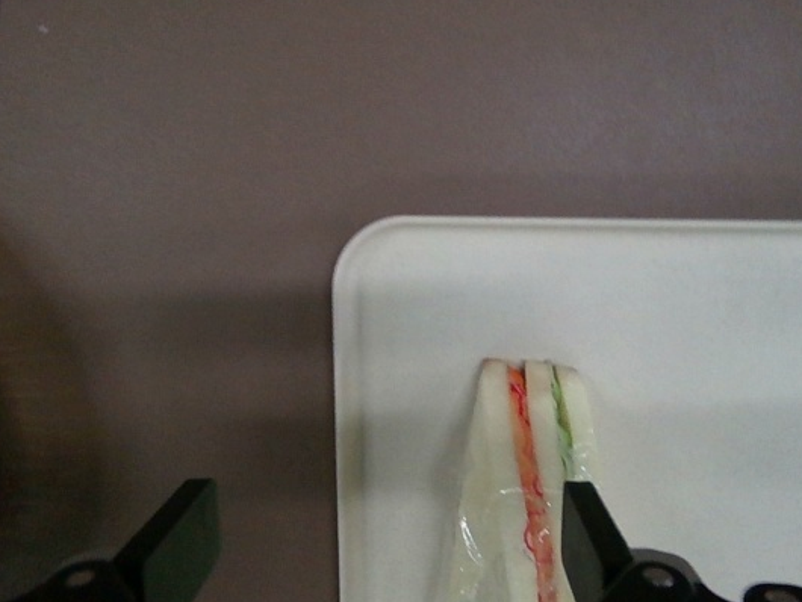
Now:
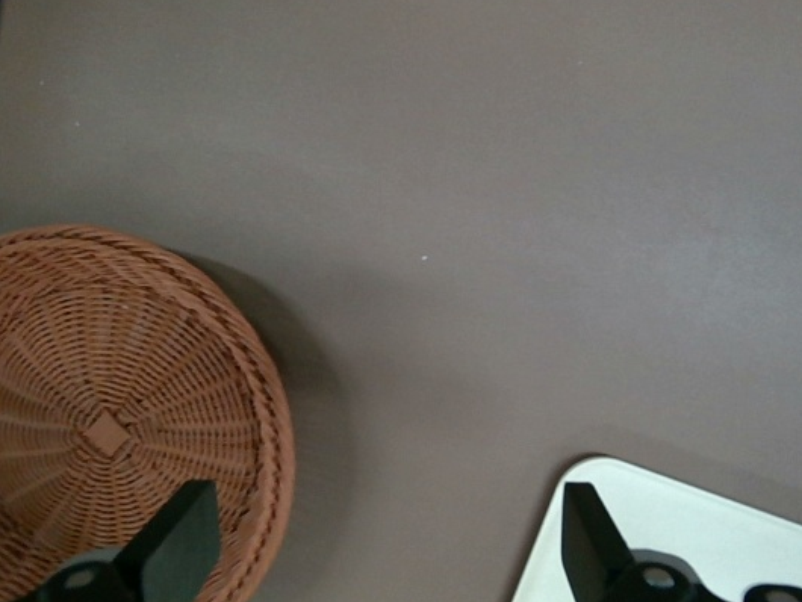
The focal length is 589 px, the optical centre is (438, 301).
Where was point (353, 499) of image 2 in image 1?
[87, 405]
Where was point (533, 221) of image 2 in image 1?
out of view
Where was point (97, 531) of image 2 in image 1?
out of view
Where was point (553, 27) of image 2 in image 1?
out of view
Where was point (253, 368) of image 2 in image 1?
out of view
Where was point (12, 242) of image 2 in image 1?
out of view
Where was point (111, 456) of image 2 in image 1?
out of view
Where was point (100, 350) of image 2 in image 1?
out of view
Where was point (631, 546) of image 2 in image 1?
[471, 336]
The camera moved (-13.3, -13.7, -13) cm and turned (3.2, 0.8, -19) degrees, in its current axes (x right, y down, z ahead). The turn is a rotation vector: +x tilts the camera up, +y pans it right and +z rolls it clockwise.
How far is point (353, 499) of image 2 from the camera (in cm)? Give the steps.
In image 1: (87, 405)
Lens distortion: small
With the camera's turn undone = (87, 405) rotated by (-3.2, -0.8, 19) degrees = (53, 316)
Shift in x = 53 - 353 = -300 px
Pixels from centre = 53 - 438 = -385 px
Depth = (focal length × move right - pixels from centre × move ahead) / shift = (589 × (-13.3) - (-385) × (-13)) / (-300) = (-7833.7 - 5005) / (-300) = -12838.7 / (-300) = 42.8 cm
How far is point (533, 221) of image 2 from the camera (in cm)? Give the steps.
In image 1: out of view, so can't triangulate
Depth by eye ≈ 40.0 cm
